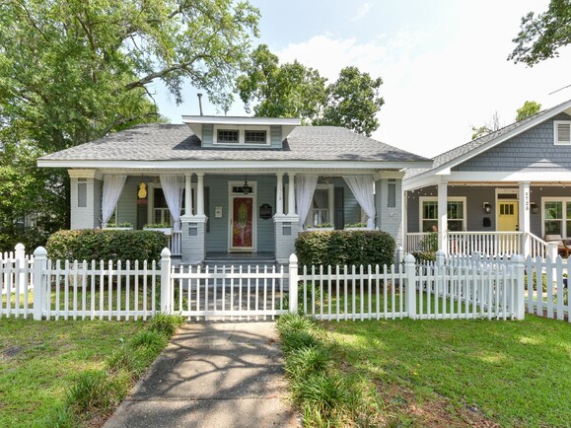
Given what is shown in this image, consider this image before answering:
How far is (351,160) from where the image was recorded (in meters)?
9.43

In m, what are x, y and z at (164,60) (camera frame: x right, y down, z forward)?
(-6.55, -8.28, 16.31)

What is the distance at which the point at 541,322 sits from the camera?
225 inches

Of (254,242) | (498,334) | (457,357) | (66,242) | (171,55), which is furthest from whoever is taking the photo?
(171,55)

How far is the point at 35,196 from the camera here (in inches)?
498

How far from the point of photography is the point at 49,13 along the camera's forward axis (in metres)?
12.8

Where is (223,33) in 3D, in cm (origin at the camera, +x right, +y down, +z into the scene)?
(-339, -989, 1654)

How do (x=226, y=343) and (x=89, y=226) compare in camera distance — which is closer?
(x=226, y=343)

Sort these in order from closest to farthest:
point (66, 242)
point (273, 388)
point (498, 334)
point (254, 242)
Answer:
point (273, 388)
point (498, 334)
point (66, 242)
point (254, 242)

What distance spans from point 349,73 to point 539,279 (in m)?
22.1

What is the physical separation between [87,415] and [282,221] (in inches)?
288

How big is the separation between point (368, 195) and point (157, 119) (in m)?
15.9

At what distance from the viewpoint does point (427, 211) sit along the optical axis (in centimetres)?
1352

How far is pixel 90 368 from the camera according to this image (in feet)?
12.4

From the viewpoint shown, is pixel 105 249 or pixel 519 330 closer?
pixel 519 330

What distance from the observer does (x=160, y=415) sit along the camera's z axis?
9.53ft

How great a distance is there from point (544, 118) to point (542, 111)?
312mm

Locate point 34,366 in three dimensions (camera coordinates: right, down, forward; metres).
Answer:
(-3.19, 1.93, 3.81)

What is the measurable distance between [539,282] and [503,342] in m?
1.76

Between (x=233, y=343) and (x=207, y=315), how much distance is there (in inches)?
46.2

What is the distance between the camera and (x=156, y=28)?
14968 millimetres

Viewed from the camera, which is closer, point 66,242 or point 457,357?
point 457,357

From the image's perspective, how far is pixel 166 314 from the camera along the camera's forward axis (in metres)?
5.42
